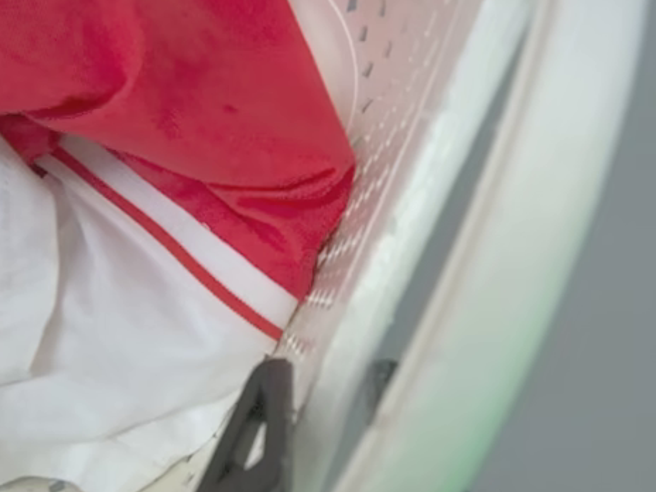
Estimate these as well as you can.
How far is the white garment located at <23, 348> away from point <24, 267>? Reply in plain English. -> A string stretched from the white garment located at <23, 348> to point <24, 267> would measure 2.1 cm.
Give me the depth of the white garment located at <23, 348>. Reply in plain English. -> The white garment located at <23, 348> appears at a camera distance of 17.6 cm.
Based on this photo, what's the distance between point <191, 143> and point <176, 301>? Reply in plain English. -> The vector from point <191, 143> to point <176, 301> has a length of 4.3 cm.
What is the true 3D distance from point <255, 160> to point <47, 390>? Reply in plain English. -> The segment joining point <255, 160> and point <47, 390> has a length of 8.4 cm.
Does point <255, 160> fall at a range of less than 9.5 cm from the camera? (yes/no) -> No.
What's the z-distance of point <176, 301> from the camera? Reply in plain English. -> Seen from the camera, point <176, 301> lies at a depth of 18.6 cm.
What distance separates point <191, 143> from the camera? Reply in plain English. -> Along the camera's viewing axis, point <191, 143> is 16.9 cm out.
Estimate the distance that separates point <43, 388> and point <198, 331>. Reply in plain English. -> The distance of point <43, 388> from point <198, 331> is about 4.5 cm.
